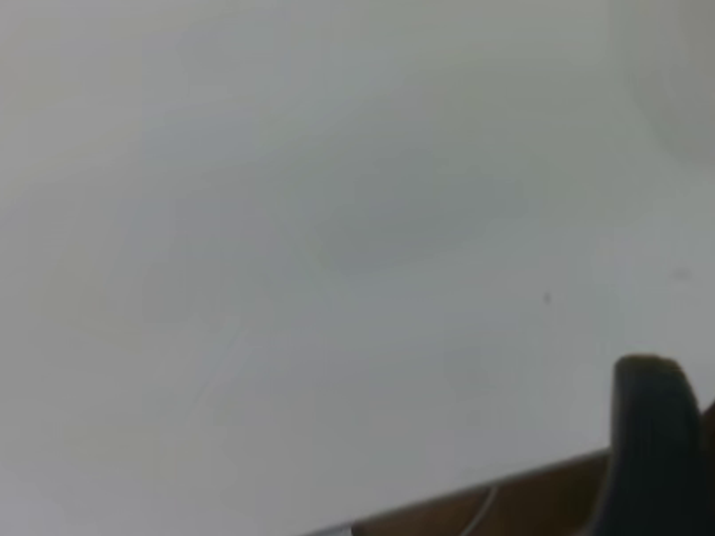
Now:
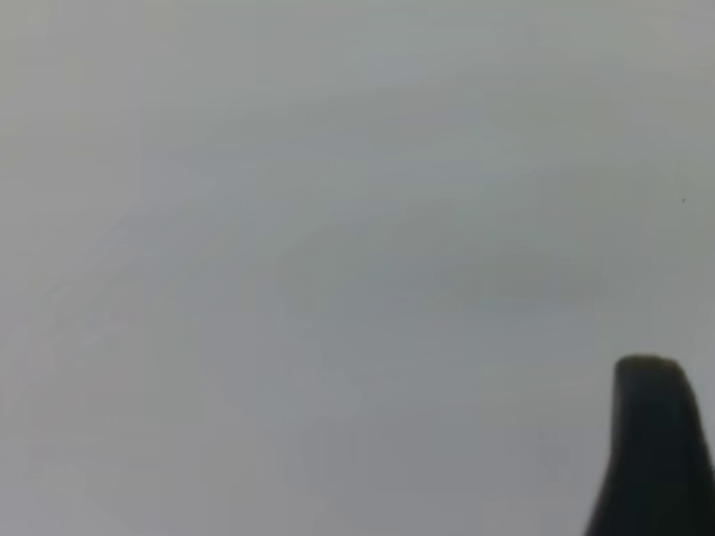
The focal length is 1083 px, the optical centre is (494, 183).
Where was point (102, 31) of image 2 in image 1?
out of view
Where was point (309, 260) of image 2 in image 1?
[194, 218]
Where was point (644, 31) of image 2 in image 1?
out of view
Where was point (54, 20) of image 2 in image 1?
out of view
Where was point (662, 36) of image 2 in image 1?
out of view
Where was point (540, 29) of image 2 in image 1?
out of view
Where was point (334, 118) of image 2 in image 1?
[196, 63]
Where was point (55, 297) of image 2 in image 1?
out of view
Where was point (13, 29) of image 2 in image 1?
out of view
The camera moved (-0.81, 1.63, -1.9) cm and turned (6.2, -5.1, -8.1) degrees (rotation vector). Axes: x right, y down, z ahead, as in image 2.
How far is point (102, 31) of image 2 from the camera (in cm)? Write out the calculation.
Match in image 1: out of view, so can't triangulate
Depth ≈ 58.8 cm
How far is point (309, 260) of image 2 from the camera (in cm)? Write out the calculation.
Match in image 1: (194, 218)
Lens distortion: small
Corrected for the turn = (194, 218) rotated by (-6.2, 5.1, 8.1) degrees = (283, 298)
Parallax in y = 298 - 260 = 38 px
Pixels from centre = 298 - 183 = 115 px
Depth = (focal length × move down - pixels from centre × move ahead) / parallax = (1083 × 1.63 - 115 × (-1.9)) / 38 = (1765.29 - (-218.5)) / 38 = 1983.79 / 38 = 52.2 cm
